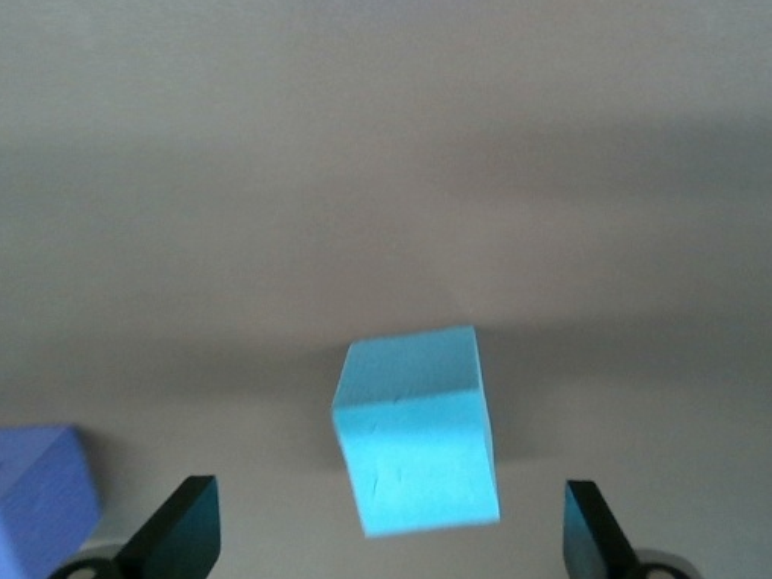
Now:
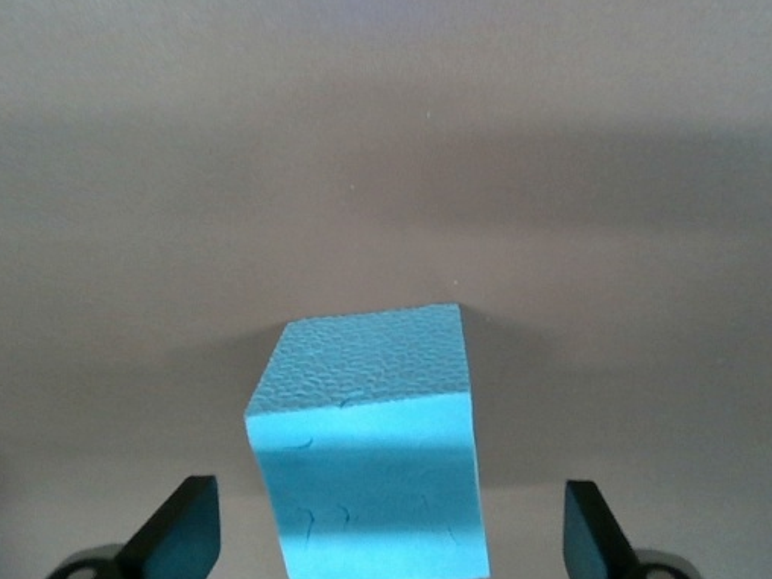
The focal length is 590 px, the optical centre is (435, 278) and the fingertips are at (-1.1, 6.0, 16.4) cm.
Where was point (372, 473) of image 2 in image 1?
[415, 449]
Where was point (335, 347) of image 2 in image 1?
[387, 360]
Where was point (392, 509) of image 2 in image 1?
[430, 473]
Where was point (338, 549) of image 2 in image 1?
[394, 501]
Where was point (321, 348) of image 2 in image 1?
[378, 361]
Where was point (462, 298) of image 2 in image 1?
[477, 321]
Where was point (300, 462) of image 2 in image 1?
[368, 441]
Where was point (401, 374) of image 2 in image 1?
[434, 379]
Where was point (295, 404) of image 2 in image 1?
[364, 400]
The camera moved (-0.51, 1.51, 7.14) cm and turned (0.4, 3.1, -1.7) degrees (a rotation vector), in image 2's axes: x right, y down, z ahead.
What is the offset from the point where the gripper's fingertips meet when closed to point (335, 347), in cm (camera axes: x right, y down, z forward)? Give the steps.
In image 1: (387, 360)
Lens distortion: small
With the camera's turn undone = (387, 360) rotated by (-0.4, -3.1, 1.7) degrees = (352, 363)
Disparity in x = 352 - 335 = 17 px
Pixels from centre = 352 - 435 = -83 px
Depth = (focal length × move right - pixels from centre × move ahead) / disparity = (590 × (-0.51) - (-83) × 7.14) / 17 = (-300.9 - (-592.62)) / 17 = 291.72 / 17 = 17.2 cm
Right of the camera = (x - centre x) × depth / focal length = (335 - 435) × 17.2 / 590 = -2.9 cm
Down from the camera = (y - centre y) × depth / focal length = (347 - 278) × 17.2 / 590 = 2.0 cm
From the fingertips = (right, down, depth) - fingertips = (-2.9, 2.0, 17.2) - (-1.1, 6.0, 16.4) = (-1.8, -4.0, 0.8) cm
Would the fingertips close on that exact spot? no
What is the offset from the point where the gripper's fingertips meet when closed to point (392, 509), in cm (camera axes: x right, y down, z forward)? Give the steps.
In image 1: (430, 473)
Lens distortion: small
With the camera's turn undone = (430, 473) rotated by (-0.4, -3.1, 1.7) degrees = (392, 477)
Disparity in y = 477 - 509 = -32 px
Pixels from centre = 477 - 278 = 199 px
Depth = (focal length × move down - pixels from centre × move ahead) / disparity = (590 × 1.51 - 199 × 7.14) / (-32) = (890.9 - 1420.86) / (-32) = -529.96 / (-32) = 16.6 cm
Right of the camera = (x - centre x) × depth / focal length = (392 - 435) × 16.6 / 590 = -1.2 cm
Down from the camera = (y - centre y) × depth / focal length = (509 - 278) × 16.6 / 590 = 6.5 cm
From the fingertips = (right, down, depth) - fingertips = (-1.2, 6.5, 16.6) - (-1.1, 6.0, 16.4) = (-0.1, 0.5, 0.2) cm
Would the fingertips close on that exact spot? yes
